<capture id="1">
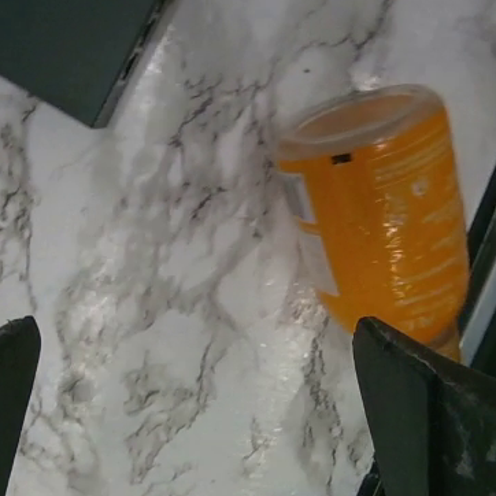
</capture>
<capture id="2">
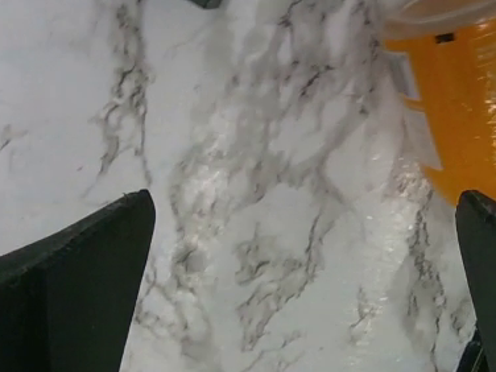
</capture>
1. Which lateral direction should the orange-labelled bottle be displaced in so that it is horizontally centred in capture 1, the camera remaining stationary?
left
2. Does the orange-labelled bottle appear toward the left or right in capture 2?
right
